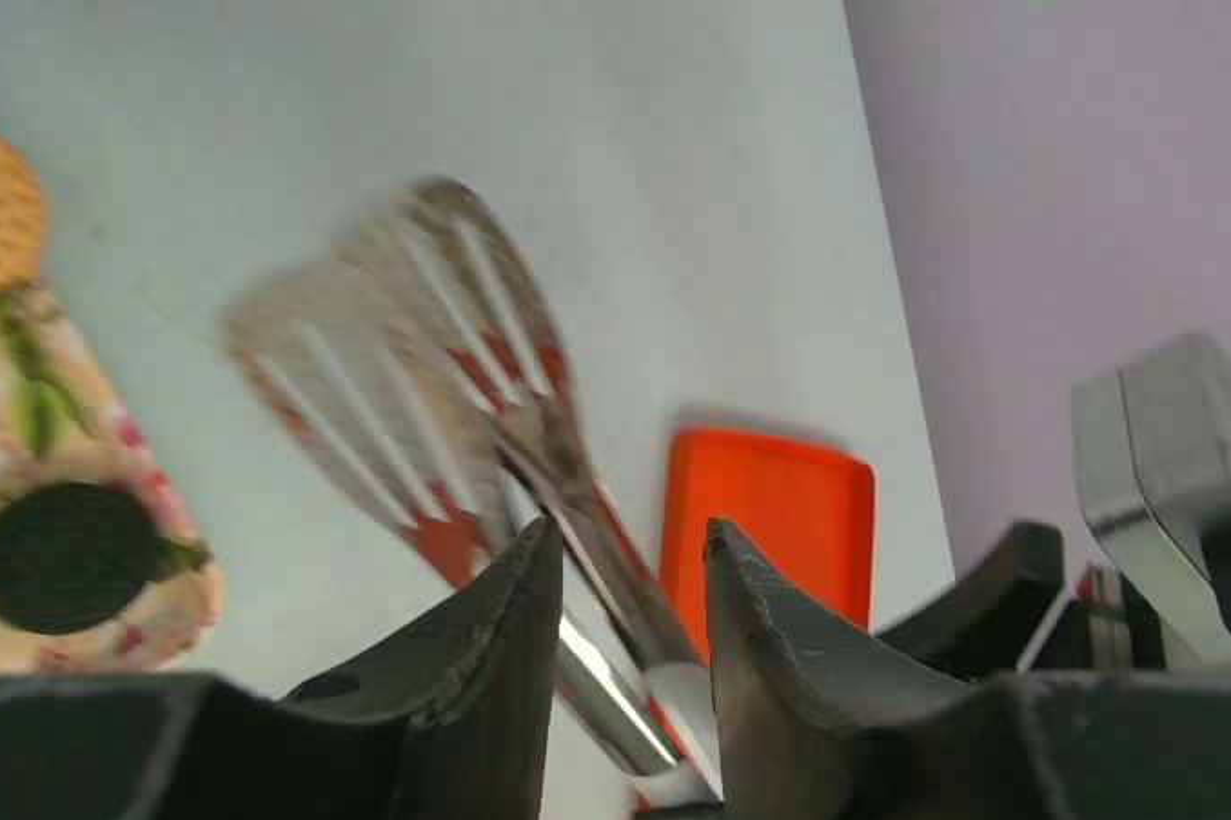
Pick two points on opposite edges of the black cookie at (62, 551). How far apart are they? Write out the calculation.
True size ≈ 4.4 cm
Endpoints: (23, 496), (110, 617)
Size in the image = √((110 − 23)² + (617 − 496)²) = 149 px
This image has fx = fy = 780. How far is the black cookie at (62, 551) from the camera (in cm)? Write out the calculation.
Depth = focal length × true size / size in the image = 780 × 4.4 / 149 = 23.0 cm
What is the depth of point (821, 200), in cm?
54.8
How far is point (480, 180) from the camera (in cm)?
35.2
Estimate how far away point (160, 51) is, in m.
0.263
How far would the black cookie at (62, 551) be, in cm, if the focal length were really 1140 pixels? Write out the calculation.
Depth = focal length × true size / size in the image = 1140 × 4.4 / 149 = 33.7 cm
